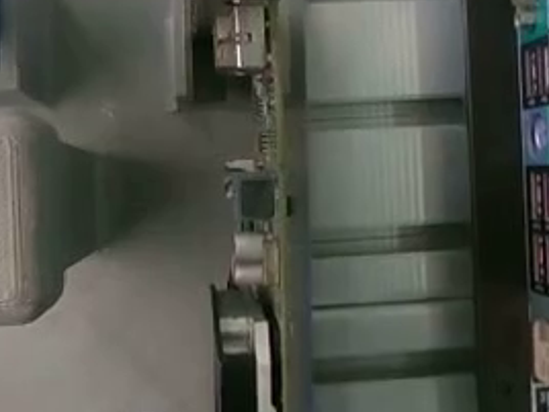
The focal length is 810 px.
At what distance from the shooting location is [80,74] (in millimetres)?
241

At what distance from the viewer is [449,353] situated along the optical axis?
10.20 inches

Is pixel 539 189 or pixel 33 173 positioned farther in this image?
pixel 539 189

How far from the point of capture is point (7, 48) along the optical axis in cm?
20.0

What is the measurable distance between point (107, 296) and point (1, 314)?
142mm

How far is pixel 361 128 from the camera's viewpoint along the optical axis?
0.838 feet

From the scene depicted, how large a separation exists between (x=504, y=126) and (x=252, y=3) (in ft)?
0.349

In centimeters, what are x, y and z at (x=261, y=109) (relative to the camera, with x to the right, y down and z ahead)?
(-0.3, -2.2, 18.3)

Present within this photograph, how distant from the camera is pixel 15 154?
10.3 cm

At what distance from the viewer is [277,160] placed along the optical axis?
170mm

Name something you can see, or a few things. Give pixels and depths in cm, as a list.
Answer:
- gpu [248,386]: 17.1 cm

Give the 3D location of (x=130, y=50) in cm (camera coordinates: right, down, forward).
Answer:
(-4.4, -4.7, 24.2)

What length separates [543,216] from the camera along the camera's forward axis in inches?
9.04

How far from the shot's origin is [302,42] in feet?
0.814

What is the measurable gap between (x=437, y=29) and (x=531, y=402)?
0.117 metres

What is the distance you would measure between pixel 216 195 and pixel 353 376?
0.072 meters

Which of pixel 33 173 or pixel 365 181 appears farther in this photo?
pixel 365 181
